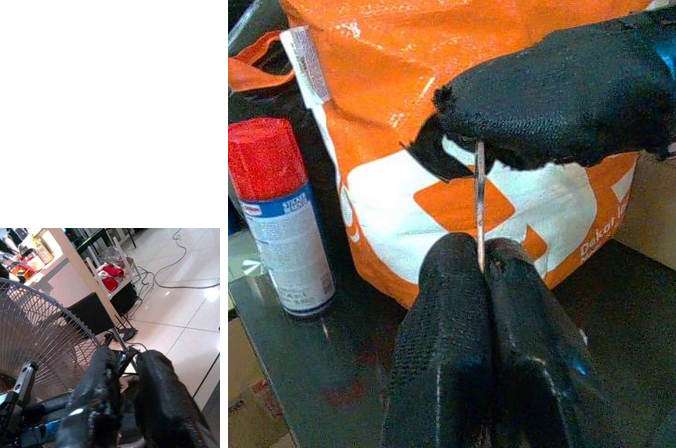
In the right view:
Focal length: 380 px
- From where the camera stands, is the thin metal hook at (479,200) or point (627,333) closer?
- The thin metal hook at (479,200)
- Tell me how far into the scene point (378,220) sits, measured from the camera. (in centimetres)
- 28.6 cm
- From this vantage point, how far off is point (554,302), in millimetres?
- 71 mm
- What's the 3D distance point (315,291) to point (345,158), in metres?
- 0.159 m
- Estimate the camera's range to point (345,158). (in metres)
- 0.283 m
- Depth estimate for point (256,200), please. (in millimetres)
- 303 mm
